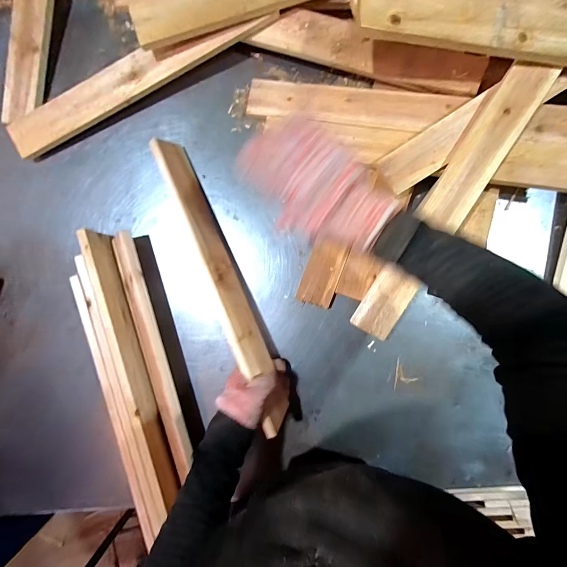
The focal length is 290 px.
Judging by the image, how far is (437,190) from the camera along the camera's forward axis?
42.2 cm

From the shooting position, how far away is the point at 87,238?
46.0 cm

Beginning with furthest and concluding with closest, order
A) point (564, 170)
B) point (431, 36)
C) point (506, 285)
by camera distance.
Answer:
point (564, 170) > point (431, 36) > point (506, 285)

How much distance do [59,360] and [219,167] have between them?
1.548ft

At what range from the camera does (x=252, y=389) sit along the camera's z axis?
15.76 inches

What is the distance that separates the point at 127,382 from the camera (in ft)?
1.512

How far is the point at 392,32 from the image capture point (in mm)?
364

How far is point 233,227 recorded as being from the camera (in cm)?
50.6

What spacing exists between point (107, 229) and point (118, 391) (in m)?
0.280

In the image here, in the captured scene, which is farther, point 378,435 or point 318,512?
point 378,435

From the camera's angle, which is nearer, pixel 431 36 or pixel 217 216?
pixel 431 36

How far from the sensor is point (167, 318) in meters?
0.502

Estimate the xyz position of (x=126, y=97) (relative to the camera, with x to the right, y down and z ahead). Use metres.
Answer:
(-0.258, -0.305, 0.473)

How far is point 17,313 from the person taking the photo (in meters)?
0.531

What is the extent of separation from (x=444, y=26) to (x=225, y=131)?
1.115 ft

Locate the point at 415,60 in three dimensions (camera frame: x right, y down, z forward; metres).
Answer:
(0.206, -0.346, 0.448)

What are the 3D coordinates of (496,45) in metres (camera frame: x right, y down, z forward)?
(0.271, -0.303, 0.368)

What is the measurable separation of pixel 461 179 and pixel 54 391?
80.4 cm

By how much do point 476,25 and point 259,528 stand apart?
0.599 m

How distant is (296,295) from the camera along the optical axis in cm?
49.3

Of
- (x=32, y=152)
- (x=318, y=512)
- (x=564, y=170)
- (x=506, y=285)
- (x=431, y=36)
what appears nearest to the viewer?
(x=318, y=512)

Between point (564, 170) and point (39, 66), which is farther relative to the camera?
point (39, 66)

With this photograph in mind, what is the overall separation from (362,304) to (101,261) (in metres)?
0.431
